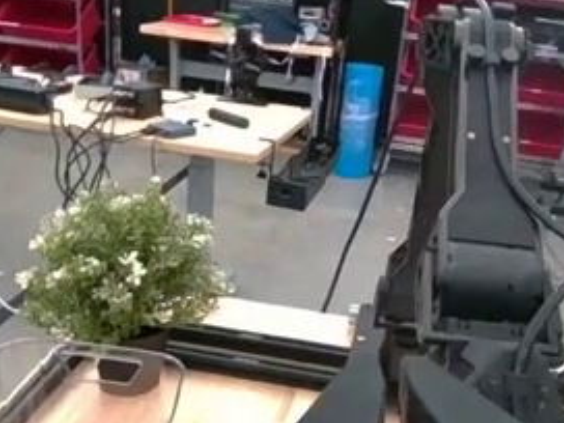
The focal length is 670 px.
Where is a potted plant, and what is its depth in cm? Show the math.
Position in the image: (125, 280)
Opposite edges: (17, 277), (213, 259)
Span in pixels = sqrt((213 - 17)^2 + (277 - 259)^2) = 197 px
Real span: about 19.1 cm
Distance from the camera = focal length * real span / span in pixels = 670 * 19.1 / 197 = 65.0 cm
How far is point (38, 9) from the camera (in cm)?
449.1
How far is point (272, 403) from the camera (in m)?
0.732
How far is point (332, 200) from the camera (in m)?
3.940
